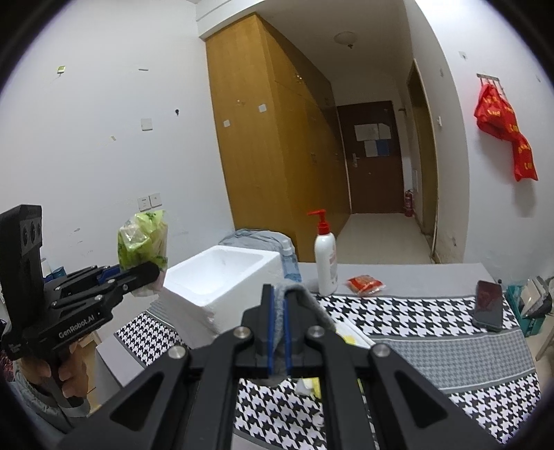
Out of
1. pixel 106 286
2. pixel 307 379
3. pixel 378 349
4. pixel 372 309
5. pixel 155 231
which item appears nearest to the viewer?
pixel 378 349

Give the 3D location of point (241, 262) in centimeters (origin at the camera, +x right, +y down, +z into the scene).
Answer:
(-7.0, 5.2, 41.1)

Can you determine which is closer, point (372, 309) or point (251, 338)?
point (251, 338)

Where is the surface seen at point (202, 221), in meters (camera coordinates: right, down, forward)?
(-0.585, -0.113, 1.583)

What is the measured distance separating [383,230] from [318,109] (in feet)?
6.237

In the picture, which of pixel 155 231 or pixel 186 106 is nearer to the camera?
pixel 155 231

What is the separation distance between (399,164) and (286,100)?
2625 mm

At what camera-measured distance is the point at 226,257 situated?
1.440 feet

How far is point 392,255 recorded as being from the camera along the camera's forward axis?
2099mm

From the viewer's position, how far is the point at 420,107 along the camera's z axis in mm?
1794

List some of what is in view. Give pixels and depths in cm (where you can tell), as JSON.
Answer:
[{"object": "red packet", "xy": [365, 284], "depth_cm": 44.9}, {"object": "houndstooth cloth", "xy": [416, 322], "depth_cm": 32.2}, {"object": "pump bottle", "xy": [325, 256], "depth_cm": 45.0}, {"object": "dark phone", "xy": [489, 305]}, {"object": "white foam box", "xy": [222, 277]}, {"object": "green tissue pack", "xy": [144, 239], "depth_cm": 15.6}]

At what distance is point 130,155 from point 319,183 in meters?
1.815

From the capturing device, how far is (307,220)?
6.272ft

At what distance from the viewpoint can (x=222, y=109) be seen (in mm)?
1547

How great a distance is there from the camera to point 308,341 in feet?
0.245

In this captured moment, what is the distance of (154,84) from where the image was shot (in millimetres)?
1043

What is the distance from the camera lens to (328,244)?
449 millimetres

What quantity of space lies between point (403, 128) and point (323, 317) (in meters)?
3.969
